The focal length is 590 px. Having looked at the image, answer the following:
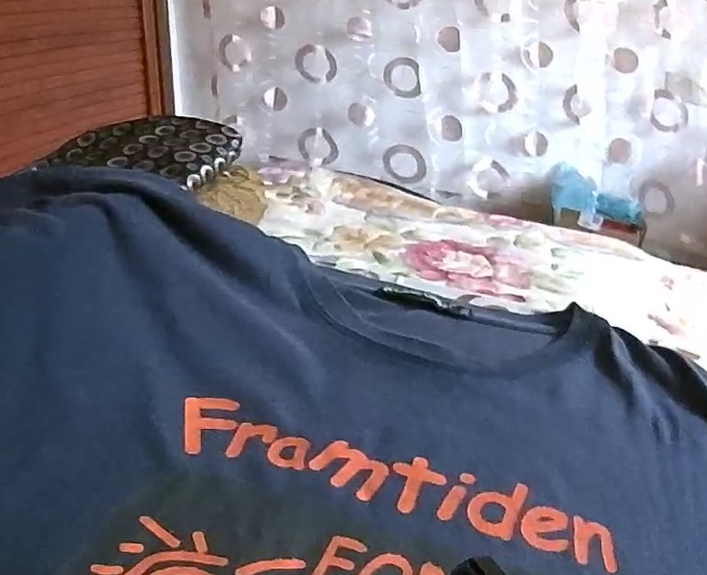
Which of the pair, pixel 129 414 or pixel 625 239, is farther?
pixel 625 239

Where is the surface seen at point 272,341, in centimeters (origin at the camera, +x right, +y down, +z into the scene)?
(-5.0, 3.3, 37.0)

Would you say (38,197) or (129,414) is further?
(38,197)

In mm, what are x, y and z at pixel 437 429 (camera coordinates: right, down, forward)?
(45, 71, 309)

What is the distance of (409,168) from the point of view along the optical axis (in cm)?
212.7

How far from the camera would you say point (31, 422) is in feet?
0.91

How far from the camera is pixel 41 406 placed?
28.8 centimetres

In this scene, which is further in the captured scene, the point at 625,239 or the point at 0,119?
the point at 625,239

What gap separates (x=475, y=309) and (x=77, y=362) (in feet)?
0.89

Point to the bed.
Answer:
[471, 274]

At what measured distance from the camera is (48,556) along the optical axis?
206mm

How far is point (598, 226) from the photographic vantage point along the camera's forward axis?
5.874 feet

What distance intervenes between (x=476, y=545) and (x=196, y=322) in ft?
0.74

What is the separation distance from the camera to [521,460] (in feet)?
0.96

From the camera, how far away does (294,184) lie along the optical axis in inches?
56.48

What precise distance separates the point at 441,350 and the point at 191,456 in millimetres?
175

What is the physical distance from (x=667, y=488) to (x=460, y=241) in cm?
98.2

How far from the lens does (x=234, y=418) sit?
0.989 ft
